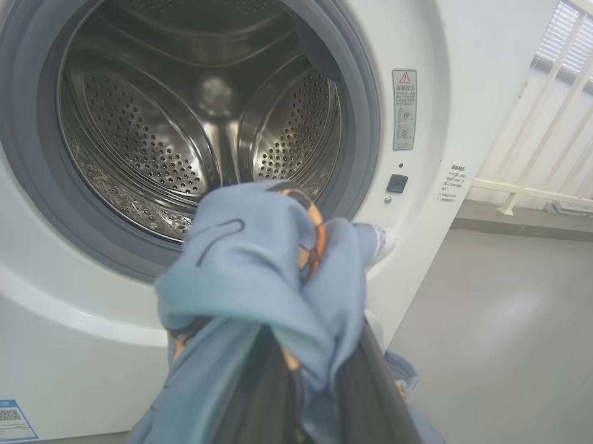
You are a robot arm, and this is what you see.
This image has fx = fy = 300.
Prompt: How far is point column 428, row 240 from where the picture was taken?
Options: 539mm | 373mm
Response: 373mm

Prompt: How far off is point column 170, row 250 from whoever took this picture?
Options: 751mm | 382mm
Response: 382mm

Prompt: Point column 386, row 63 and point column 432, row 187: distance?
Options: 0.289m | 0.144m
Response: 0.144m

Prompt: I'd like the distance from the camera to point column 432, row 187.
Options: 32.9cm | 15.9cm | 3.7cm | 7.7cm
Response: 32.9cm

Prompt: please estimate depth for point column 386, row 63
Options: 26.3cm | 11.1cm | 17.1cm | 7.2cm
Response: 26.3cm

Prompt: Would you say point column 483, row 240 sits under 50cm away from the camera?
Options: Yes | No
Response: No

